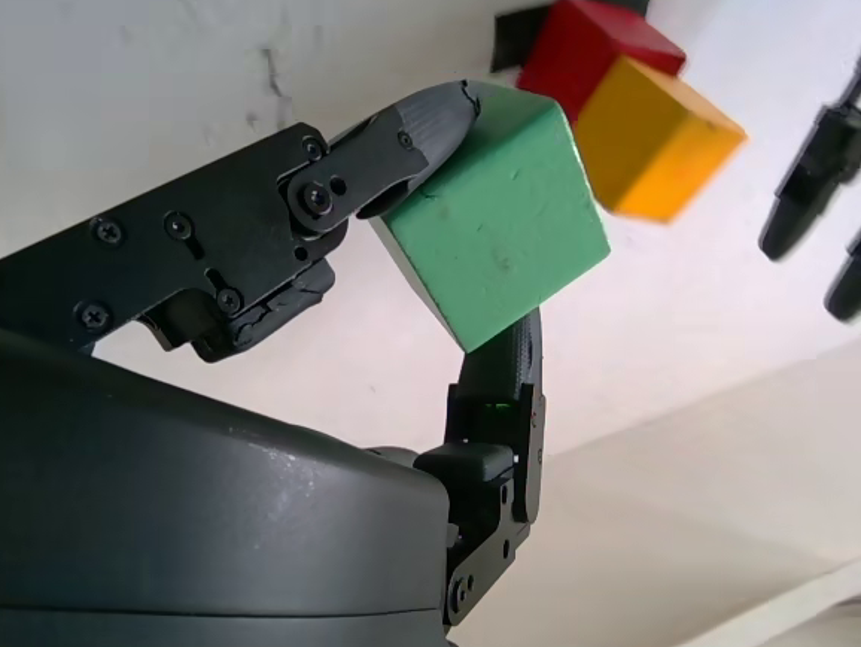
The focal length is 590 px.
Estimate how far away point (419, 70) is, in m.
0.266
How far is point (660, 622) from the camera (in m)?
0.841
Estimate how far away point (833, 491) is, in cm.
91.8
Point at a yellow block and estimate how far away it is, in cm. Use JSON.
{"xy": [653, 140], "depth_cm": 22.5}
